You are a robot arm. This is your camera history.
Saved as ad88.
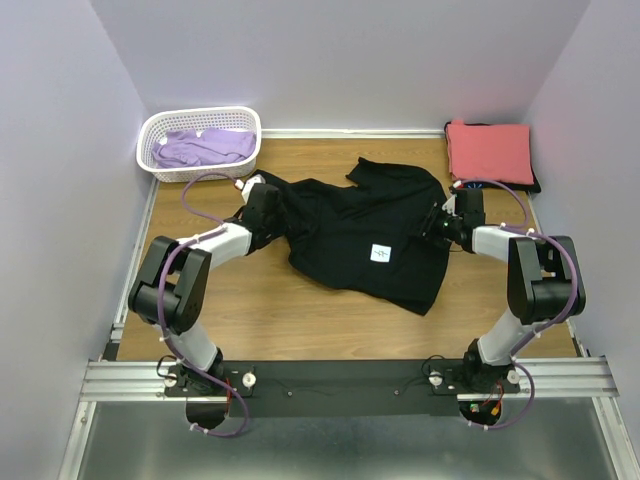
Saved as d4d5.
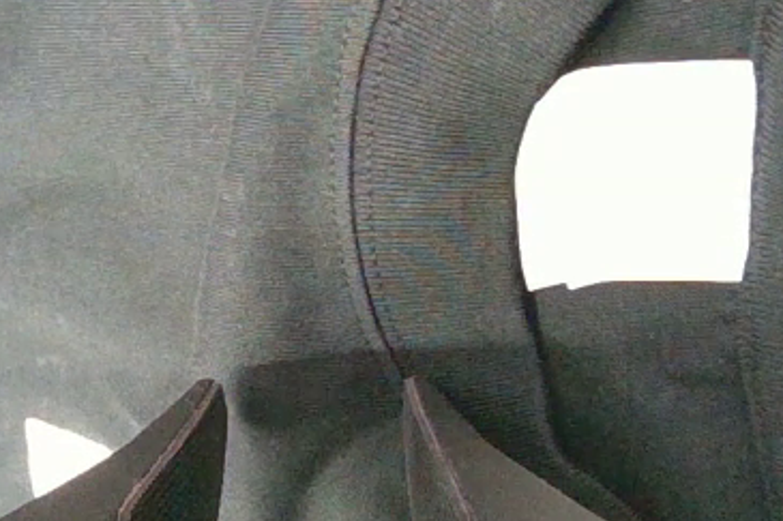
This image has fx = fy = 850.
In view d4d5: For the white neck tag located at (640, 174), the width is 3cm.
